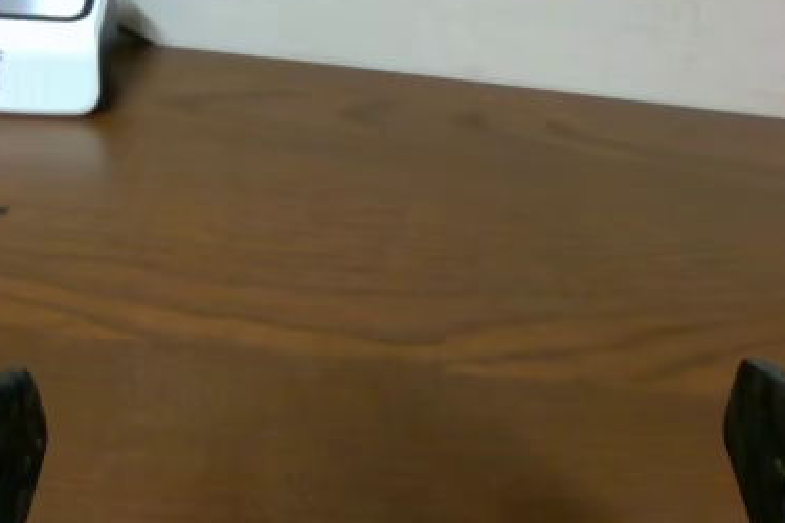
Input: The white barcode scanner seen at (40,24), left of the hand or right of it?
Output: left
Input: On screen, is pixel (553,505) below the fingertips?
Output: yes
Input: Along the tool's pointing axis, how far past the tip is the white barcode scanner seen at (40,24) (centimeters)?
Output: 37.9 centimeters
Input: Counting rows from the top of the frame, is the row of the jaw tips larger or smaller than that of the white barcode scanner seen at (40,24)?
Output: larger
